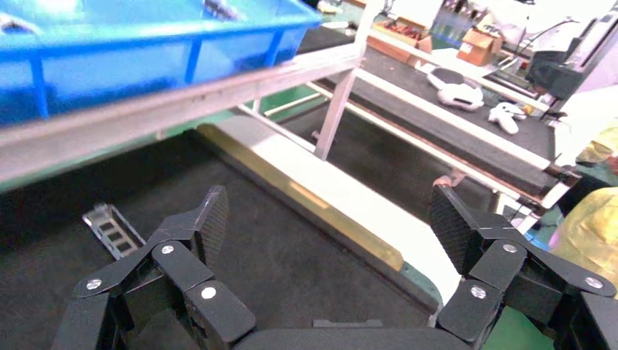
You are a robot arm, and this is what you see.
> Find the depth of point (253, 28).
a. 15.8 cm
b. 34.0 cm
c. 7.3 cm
b. 34.0 cm
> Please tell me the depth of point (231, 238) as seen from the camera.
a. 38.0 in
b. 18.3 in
b. 18.3 in
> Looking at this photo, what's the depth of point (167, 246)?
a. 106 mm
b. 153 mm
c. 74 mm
a. 106 mm
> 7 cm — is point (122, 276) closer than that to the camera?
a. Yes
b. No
b. No
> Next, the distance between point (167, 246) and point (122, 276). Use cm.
1.6 cm.
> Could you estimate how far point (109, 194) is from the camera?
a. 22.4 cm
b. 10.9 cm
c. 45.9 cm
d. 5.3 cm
c. 45.9 cm
